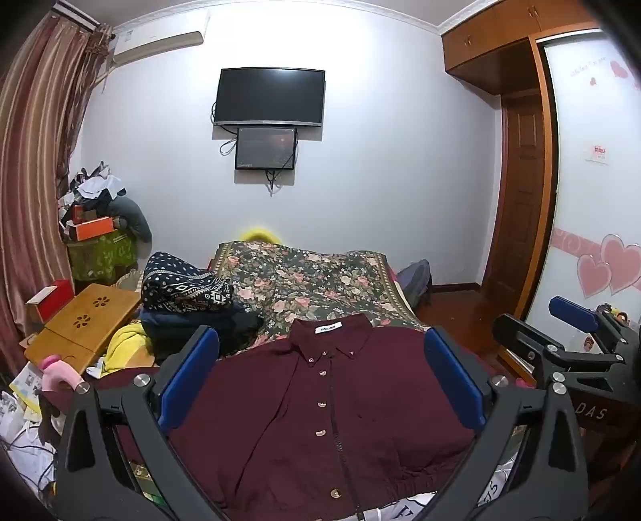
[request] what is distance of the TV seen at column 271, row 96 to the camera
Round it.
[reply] Looking through the camera, the TV seen at column 271, row 96 is about 125 centimetres away.
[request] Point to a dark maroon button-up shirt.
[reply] column 321, row 405
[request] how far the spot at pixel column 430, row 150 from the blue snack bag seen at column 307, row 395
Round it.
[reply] I can't spot any blue snack bag.
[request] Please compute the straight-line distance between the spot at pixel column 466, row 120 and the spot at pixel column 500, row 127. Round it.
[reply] A string stretched from the spot at pixel column 466, row 120 to the spot at pixel column 500, row 127 would measure 42 centimetres.
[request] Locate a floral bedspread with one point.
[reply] column 313, row 281
